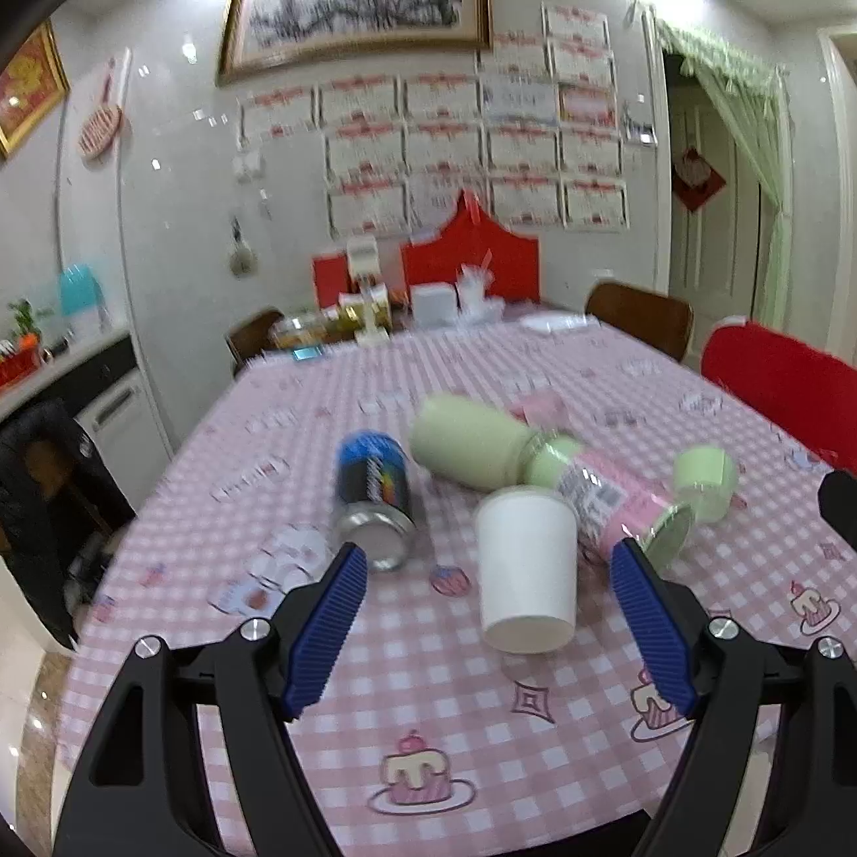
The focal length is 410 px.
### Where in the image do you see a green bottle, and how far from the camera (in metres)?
column 477, row 442, 0.346 metres

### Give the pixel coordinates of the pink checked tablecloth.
column 418, row 673

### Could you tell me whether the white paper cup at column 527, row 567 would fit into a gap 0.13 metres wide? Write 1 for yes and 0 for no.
1

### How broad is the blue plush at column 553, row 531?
No blue plush in view.

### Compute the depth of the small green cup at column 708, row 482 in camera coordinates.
0.292 metres.

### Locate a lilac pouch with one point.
Not found.

